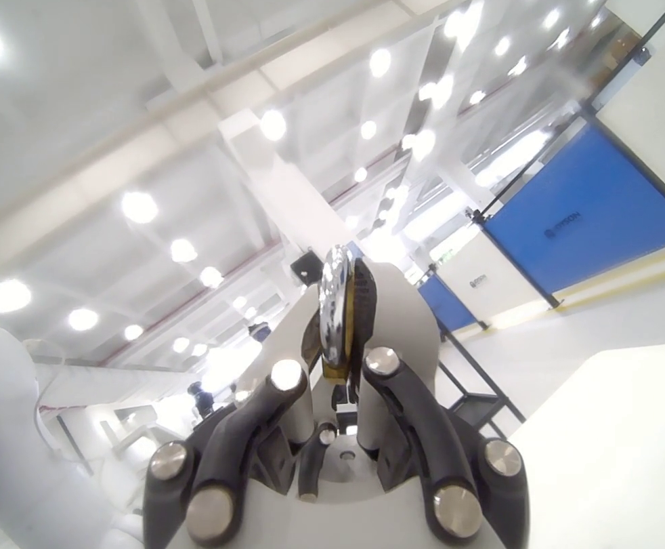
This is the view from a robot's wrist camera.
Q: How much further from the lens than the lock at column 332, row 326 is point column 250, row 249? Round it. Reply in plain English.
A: Point column 250, row 249 is farther from the camera than the lock at column 332, row 326 by 4.5 meters.
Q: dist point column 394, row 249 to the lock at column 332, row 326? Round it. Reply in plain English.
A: Taking depth into account, point column 394, row 249 and the lock at column 332, row 326 are 5.7 meters apart.
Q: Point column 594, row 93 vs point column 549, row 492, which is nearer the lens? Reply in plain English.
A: For point column 594, row 93 versus point column 549, row 492, closer to the camera is point column 549, row 492.
